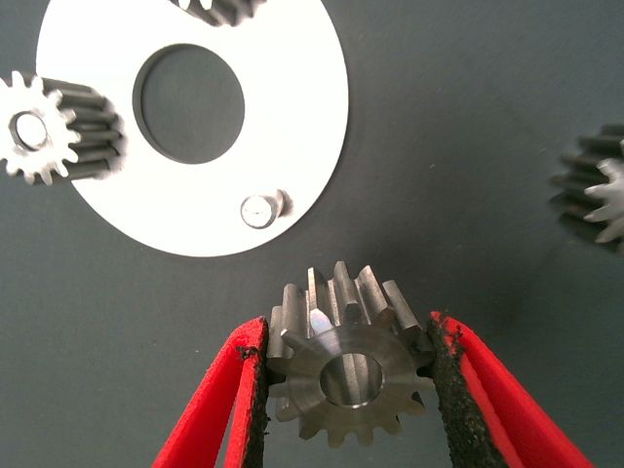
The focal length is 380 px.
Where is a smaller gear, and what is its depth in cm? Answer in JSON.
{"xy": [57, 132], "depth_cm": 14.0}
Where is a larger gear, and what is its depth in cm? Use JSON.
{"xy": [349, 346], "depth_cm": 8.4}
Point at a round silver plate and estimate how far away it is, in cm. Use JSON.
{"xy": [176, 207], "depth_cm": 17.4}
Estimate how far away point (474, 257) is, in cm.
17.6
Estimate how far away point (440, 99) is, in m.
0.162
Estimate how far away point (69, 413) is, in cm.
21.3
